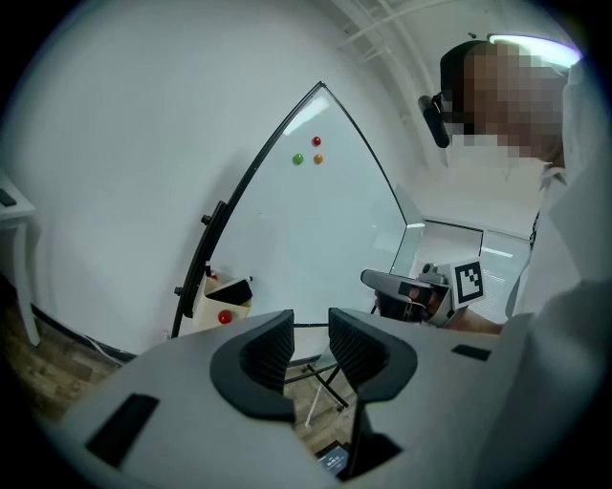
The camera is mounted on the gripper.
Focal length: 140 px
1. depth from camera for the spot at <207, 310>
a: 37.0 centimeters
b: 24.8 centimeters
b: 24.8 centimeters
2. Does the spot at <435, 181> fall at a range of less than 400 centimeters from the camera?
a: Yes
b: No
a: Yes
3. depth from camera for the spot at <230, 326>
a: 15.8 centimeters
b: 7.6 centimeters
b: 7.6 centimeters
4. Report the depth value at the spot at <318, 366>.
a: 215.3 centimeters
b: 45.0 centimeters
c: 75.9 centimeters
d: 127.8 centimeters
d: 127.8 centimeters
